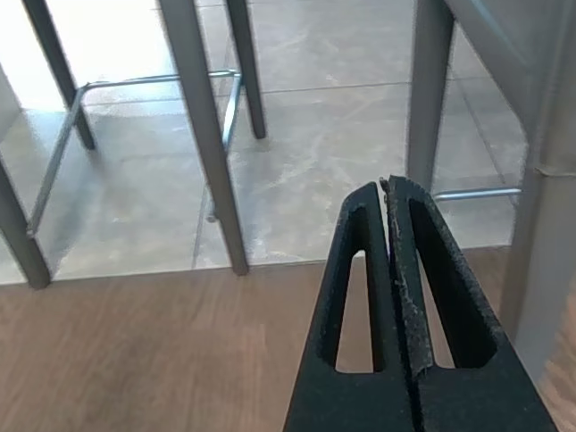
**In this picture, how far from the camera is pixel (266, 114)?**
Roughly 138.7 centimeters.

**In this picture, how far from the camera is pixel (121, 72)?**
Roughly 161.1 centimeters.

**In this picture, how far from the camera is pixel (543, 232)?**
Roughly 35.8 centimeters.

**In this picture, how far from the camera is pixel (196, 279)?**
Roughly 100.9 centimeters.

